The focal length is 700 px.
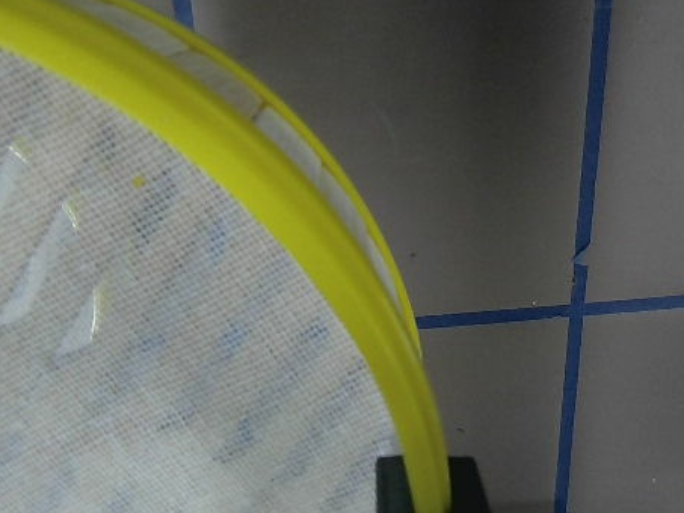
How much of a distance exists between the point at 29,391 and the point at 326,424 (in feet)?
0.21

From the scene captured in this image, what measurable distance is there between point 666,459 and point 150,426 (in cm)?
49.2

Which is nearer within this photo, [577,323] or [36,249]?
[36,249]

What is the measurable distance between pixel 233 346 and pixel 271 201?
0.06m

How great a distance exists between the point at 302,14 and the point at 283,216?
0.32m

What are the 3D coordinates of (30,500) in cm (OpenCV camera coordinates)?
(-7.2, 5.6, 16.6)

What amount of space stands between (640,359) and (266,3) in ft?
1.15

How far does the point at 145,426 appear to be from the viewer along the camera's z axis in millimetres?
160

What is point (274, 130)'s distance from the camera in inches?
4.23

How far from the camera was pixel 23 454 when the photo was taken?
0.16 metres

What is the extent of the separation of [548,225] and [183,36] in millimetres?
373

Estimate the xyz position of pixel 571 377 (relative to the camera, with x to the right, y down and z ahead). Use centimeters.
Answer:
(16.6, 8.8, 50.2)

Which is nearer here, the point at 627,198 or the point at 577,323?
the point at 627,198

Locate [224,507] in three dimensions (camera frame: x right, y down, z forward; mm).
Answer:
(-27, 58, 165)

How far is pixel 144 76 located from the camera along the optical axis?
0.317ft

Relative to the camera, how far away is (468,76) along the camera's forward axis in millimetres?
409

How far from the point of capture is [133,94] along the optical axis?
0.315 ft

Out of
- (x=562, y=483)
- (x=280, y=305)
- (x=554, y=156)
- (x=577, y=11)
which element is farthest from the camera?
(x=562, y=483)

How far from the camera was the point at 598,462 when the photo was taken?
0.54m

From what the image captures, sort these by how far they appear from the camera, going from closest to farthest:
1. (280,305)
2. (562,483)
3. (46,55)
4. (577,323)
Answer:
(46,55) < (280,305) < (577,323) < (562,483)

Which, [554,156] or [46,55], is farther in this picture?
[554,156]

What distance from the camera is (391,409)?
0.12 m

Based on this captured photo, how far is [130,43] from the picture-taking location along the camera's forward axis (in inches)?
3.84
